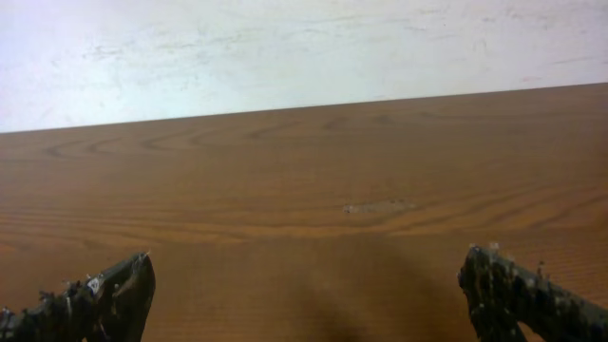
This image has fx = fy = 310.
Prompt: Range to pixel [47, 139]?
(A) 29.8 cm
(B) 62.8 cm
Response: B

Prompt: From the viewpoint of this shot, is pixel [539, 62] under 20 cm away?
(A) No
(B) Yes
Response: A

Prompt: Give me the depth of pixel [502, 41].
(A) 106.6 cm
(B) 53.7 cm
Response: B

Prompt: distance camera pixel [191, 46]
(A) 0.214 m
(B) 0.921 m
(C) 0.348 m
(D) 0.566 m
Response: D

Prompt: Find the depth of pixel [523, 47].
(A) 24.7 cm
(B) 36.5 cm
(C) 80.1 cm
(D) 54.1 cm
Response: D

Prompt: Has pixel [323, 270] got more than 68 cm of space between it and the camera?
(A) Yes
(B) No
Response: B

